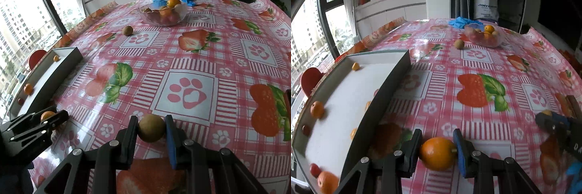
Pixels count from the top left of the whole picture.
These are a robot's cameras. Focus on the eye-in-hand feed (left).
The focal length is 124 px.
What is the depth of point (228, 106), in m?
0.122
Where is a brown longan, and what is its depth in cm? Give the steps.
Position in the image: (151, 128)
Edge pixels: (151, 143), (152, 113)
Span in pixels = sqrt((152 - 151)^2 + (143 - 113)^2) = 30 px
Physical span: about 2.7 cm
Distance from the camera = focal length * physical span / span in pixels = 124 * 2.7 / 30 = 11.2 cm
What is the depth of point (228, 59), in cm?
16.5
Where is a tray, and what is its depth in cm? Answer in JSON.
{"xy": [53, 75], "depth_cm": 21.5}
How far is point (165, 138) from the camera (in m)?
0.120
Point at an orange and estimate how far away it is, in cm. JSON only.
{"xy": [47, 115], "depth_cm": 14.0}
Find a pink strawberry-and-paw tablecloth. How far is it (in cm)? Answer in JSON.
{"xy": [194, 75], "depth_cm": 16.1}
